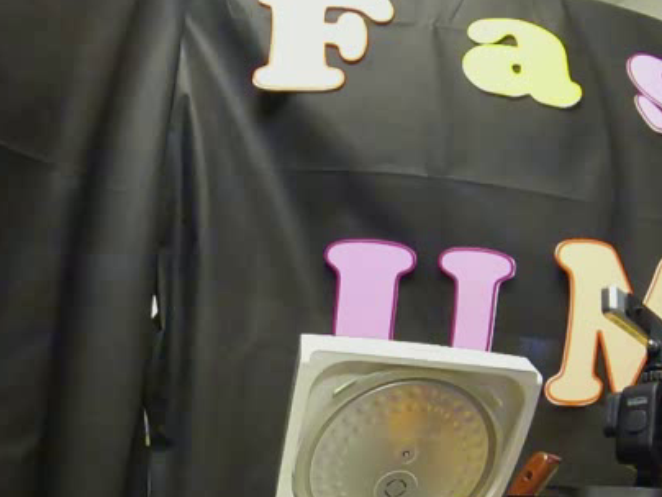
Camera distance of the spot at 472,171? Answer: Looks like 0.902m.
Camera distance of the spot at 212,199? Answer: Looks like 0.877m.
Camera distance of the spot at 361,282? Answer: Looks like 0.859m.
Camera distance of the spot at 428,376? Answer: Looks like 0.446m.
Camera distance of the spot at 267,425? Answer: Looks like 0.811m.
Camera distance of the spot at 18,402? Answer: Looks like 0.484m.
